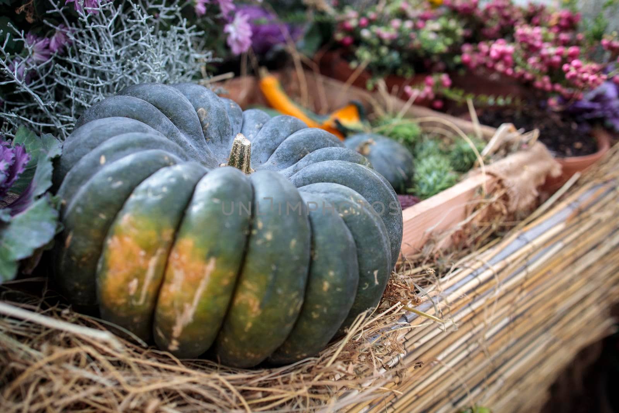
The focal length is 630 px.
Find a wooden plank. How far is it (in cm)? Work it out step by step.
Pixel: (439, 213)
Edges: (401, 251), (493, 176)
Size in pixels = sqrt((493 - 401)^2 + (251 - 176)^2) = 119 px
Physical size ≈ 14.0 cm
Distance = focal length * physical size / size in pixels = 630 * 14.0 / 119 = 74.1 cm
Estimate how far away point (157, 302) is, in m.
0.507
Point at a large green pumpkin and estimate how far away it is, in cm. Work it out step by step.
Pixel: (220, 225)
Edges: (54, 177), (389, 272)
Size in pixels = sqrt((389 - 54)^2 + (272 - 177)^2) = 348 px
Physical size ≈ 28.7 cm
Distance = focal length * physical size / size in pixels = 630 * 28.7 / 348 = 52.0 cm
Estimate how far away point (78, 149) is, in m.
0.537
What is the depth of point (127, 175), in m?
0.511
